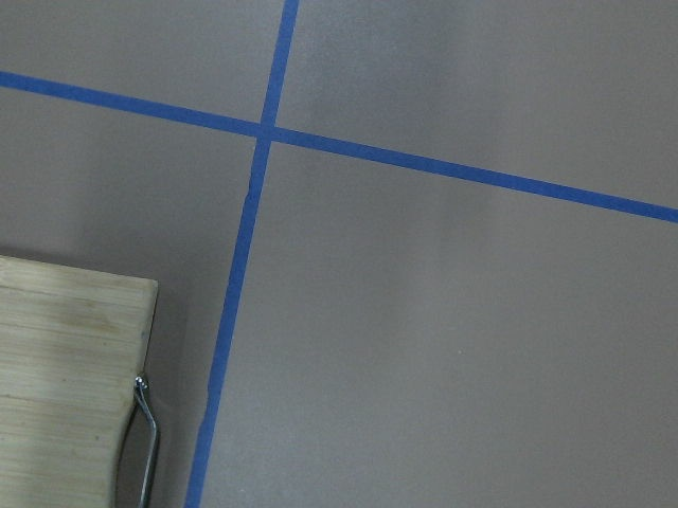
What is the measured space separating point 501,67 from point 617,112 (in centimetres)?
9.5

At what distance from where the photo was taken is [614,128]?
36.6 centimetres

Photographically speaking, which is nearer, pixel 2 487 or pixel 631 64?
pixel 2 487

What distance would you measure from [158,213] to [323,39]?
0.169m

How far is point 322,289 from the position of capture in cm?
34.2

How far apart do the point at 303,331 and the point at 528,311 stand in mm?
163

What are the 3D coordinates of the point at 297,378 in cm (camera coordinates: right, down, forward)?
(-3.0, 8.7, 33.8)

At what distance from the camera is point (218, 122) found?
34.1 centimetres

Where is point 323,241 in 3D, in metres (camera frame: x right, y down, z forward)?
(-0.012, -0.007, 0.344)

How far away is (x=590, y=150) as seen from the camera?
364 millimetres

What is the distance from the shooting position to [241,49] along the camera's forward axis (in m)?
0.344

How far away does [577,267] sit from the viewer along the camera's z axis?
359 millimetres

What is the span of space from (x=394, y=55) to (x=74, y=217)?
24.9 cm

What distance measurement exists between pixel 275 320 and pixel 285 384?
0.045m

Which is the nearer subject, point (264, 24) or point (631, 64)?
point (264, 24)

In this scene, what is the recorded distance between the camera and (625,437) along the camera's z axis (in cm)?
35.7

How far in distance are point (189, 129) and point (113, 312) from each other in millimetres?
132

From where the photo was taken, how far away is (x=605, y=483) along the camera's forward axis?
354 millimetres

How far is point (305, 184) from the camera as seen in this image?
34.4cm

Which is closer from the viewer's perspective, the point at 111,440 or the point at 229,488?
the point at 111,440

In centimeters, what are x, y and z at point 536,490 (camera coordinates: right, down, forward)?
(14.0, 17.1, 35.0)
